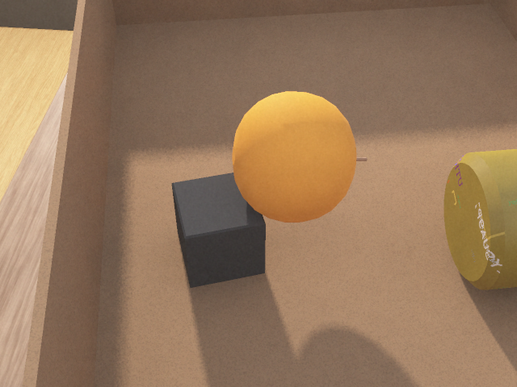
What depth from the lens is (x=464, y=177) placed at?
0.43 metres

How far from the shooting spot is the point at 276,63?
640mm

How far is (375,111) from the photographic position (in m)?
0.59

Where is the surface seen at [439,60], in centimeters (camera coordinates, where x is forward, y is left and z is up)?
(64.4, -17.1, 12.5)

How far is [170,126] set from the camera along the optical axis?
22.57 inches

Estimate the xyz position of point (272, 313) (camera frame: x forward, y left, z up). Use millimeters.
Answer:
(439, -9, -77)

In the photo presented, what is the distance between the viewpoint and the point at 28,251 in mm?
480

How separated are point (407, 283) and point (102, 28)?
1.068 ft

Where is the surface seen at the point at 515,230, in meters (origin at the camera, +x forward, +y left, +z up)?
(0.394, -0.148, -0.022)

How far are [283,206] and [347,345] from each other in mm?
98

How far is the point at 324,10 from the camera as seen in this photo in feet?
2.31

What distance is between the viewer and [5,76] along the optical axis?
2045 millimetres

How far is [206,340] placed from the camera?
0.42 metres

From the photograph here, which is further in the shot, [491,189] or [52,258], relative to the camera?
[491,189]

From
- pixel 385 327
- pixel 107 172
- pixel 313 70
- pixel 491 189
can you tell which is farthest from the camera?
pixel 313 70

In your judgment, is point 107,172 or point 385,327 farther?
point 107,172

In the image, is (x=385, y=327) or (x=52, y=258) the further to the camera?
(x=385, y=327)

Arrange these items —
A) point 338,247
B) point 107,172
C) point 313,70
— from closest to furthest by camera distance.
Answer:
point 338,247 < point 107,172 < point 313,70

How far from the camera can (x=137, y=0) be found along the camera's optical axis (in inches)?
26.42

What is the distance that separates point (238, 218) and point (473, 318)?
0.536 ft

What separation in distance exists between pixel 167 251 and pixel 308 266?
0.10 m

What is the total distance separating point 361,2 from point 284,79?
0.15 metres

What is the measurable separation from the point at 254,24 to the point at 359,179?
0.791ft
